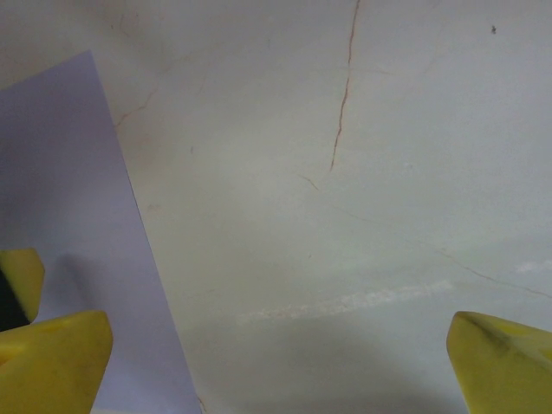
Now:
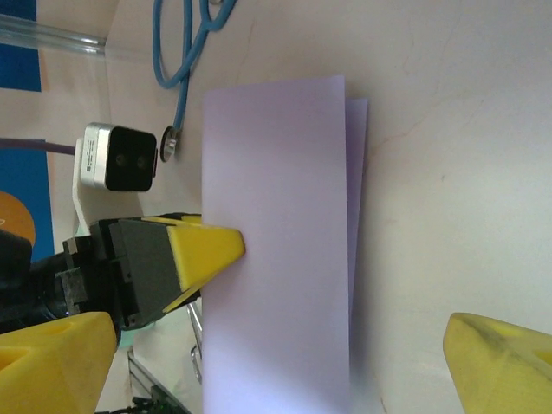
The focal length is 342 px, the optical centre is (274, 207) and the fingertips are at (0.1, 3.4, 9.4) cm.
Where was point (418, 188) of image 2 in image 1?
[171, 165]
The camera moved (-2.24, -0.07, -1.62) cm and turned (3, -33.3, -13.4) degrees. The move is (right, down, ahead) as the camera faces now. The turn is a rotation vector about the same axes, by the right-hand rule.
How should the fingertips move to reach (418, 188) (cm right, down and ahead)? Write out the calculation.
In image 1: (171, 165)
Lens distortion: small
With the camera's turn undone = (171, 165) rotated by (-3, 33.3, 13.4) degrees = (384, 184)
Parallax in x = 384 - 418 = -34 px
Pixels from centre = 384 - 274 = 110 px
Depth = (focal length * move right - pixels from centre * move ahead) / parallax = (342 * (-2.24) - 110 * (-1.62)) / (-34) = (-766.08 - (-178.2)) / (-34) = -587.88 / (-34) = 17.3 cm
Right of the camera = (x - centre x) * depth / focal length = (418 - 274) * 17.3 / 342 = 7.3 cm
Down from the camera = (y - centre y) * depth / focal length = (188 - 207) * 17.3 / 342 = -1.0 cm
From the fingertips = (right, down, depth) - fingertips = (7.3, -1.0, 17.3) - (0.1, 3.4, 9.4) = (7.2, -4.4, 7.9) cm
Would the fingertips close on that exact spot? no
